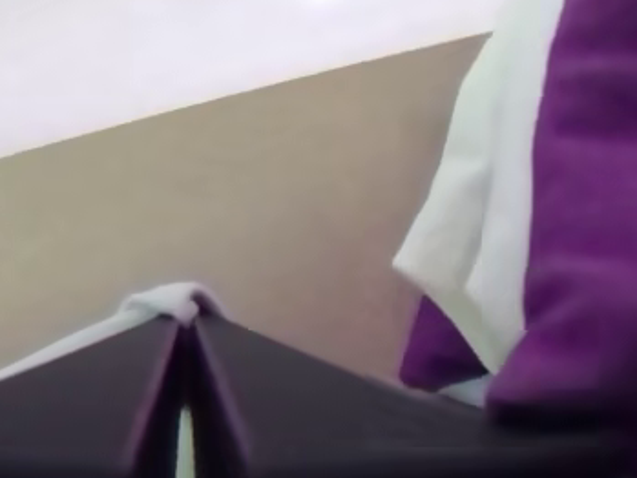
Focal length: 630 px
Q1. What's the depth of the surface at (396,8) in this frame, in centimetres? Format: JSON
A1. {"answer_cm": 25.8}

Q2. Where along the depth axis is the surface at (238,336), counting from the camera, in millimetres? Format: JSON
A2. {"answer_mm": 83}

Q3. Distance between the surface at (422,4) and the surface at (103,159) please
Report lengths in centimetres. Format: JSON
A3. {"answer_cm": 15.5}

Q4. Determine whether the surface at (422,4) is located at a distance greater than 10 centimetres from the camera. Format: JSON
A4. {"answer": true}

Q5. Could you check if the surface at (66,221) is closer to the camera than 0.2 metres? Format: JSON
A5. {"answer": false}

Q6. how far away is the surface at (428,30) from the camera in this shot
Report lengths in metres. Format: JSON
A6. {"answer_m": 0.252}

